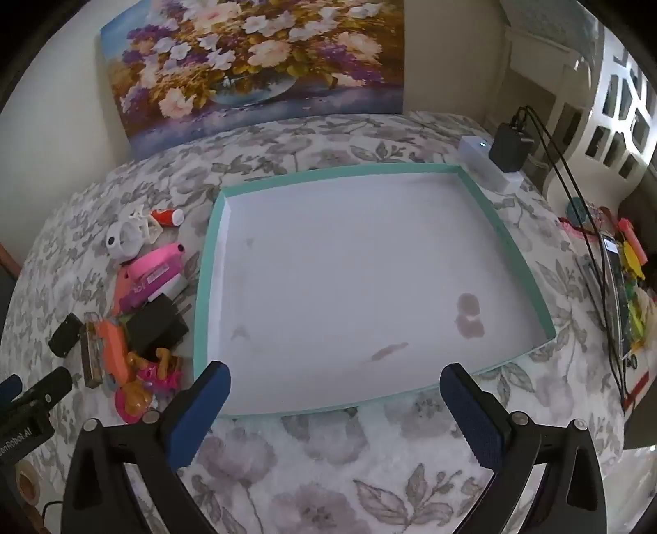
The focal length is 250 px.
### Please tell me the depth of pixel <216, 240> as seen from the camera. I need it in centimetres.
23.1 centimetres

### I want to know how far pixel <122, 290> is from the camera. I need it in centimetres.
20.8 centimetres

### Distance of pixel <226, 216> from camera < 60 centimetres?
yes

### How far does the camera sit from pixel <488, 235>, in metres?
0.242 metres

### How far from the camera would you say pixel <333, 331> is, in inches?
7.9 inches

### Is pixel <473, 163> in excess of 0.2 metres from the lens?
yes

